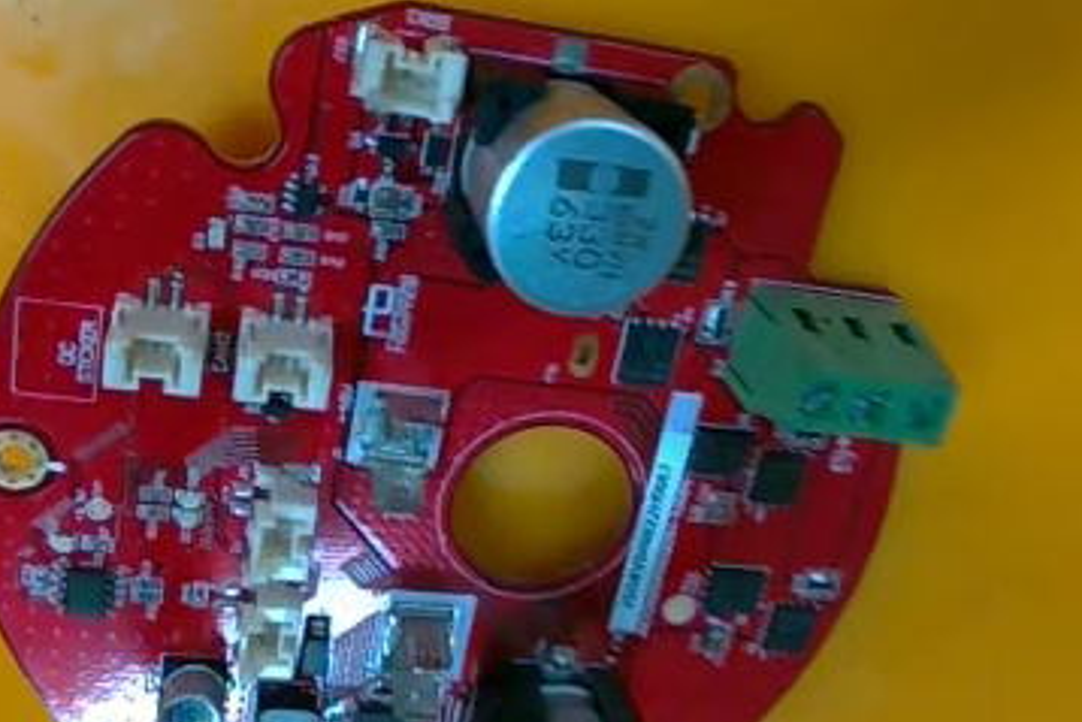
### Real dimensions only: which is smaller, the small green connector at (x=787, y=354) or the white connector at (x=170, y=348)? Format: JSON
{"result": "white connector"}

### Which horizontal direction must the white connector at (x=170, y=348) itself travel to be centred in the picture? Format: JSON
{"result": "right"}

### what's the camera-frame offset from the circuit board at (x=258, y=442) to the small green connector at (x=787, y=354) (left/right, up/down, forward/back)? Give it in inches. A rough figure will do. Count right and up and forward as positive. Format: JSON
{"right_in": 2, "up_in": 0, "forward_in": 0}

